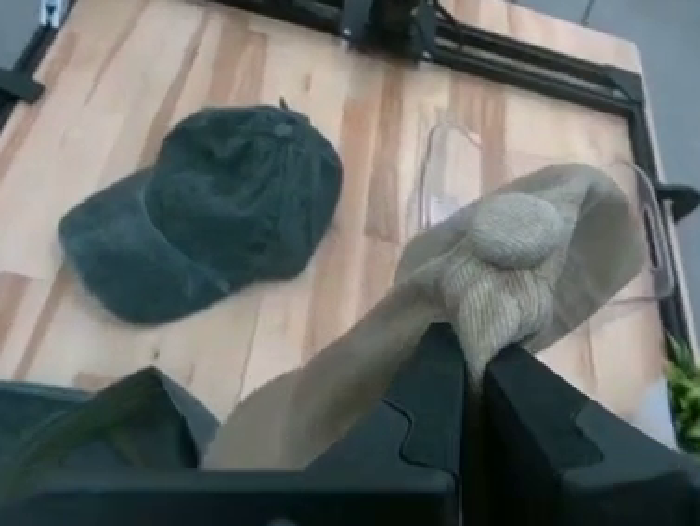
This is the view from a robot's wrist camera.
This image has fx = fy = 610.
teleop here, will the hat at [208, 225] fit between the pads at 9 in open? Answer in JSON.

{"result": true}

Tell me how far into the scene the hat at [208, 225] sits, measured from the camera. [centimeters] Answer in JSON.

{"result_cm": 51.4}

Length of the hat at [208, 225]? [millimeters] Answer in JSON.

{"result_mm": 238}

